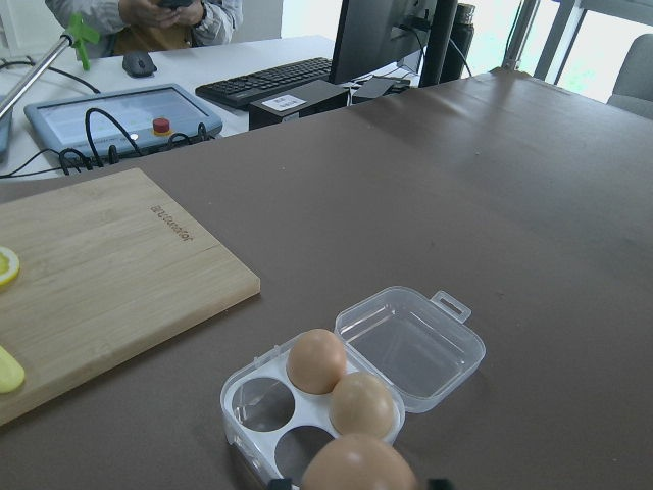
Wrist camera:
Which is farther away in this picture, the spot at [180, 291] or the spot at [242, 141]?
The spot at [242, 141], by depth.
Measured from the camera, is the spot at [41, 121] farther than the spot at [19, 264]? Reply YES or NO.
YES
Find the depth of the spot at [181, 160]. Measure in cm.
I'd say 62.6 cm.
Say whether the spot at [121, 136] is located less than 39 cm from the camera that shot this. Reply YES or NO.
NO
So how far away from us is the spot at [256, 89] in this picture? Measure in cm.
About 107.7 cm.
